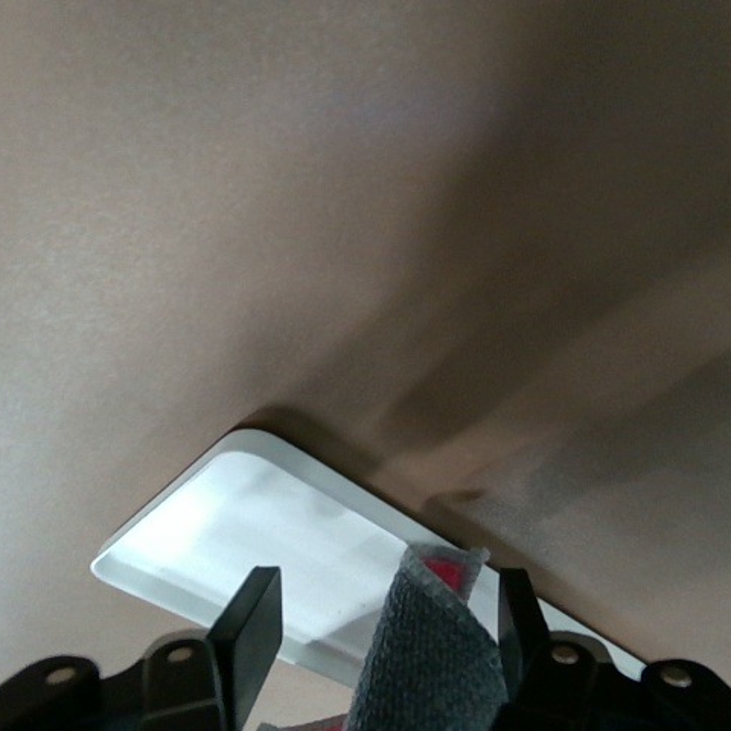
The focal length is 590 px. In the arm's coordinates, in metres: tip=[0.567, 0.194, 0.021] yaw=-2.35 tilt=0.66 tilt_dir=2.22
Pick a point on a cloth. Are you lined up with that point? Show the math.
Cloth: pixel (430, 648)
Going straight down, the gripper lands at: (389, 595)
Offset right in the image ≈ 0.014 m
Offset up in the image ≈ 0.018 m, after correcting for the viewing angle (in raw pixels, the point is below the landing spot)
Image right, in the arm's axes = (cos(yaw), sin(yaw)) = (cos(-2.35), sin(-2.35)) = (-0.703, -0.711)
Image up, in the arm's axes = (-sin(yaw), cos(yaw)) = (0.711, -0.703)
Move = offset right × image right + offset up × image up = 0.014 × (-0.703, -0.711) + 0.018 × (0.711, -0.703) = (0.003, -0.023) m
Target = tip + move = (0.567, 0.194) + (0.003, -0.023) = (0.570, 0.171) m
Distance to move = √(0.003² + (-0.023)²) = 0.023 m
Lined up (within 0.02 m)? 0.023 ≥ 0.02, so no
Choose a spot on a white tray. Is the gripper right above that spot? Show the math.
White tray: pixel (239, 533)
Going straight down, the gripper lands at: (389, 595)
Offset right in the image ≈ -0.052 m
Offset up in the image ≈ -0.009 m, after correcting for the viewing angle (in raw pixels, the point is above the landing spot)
Image right, in the arm's axes = (cos(yaw), sin(yaw)) = (cos(-2.35), sin(-2.35)) = (-0.703, -0.711)
Image up, in the arm's axes = (-sin(yaw), cos(yaw)) = (0.711, -0.703)
Move = offset right × image right + offset up × image up = -0.052 × (-0.703, -0.711) + (-0.009) × (0.711, -0.703) = (0.030, 0.043) m
Target = tip + move = (0.567, 0.194) + (0.030, 0.043) = (0.597, 0.237) m
Distance to move = √(0.030² + 0.043²) = 0.052 m
Lined up (within 0.02 m)? 0.052 ≥ 0.02, so no
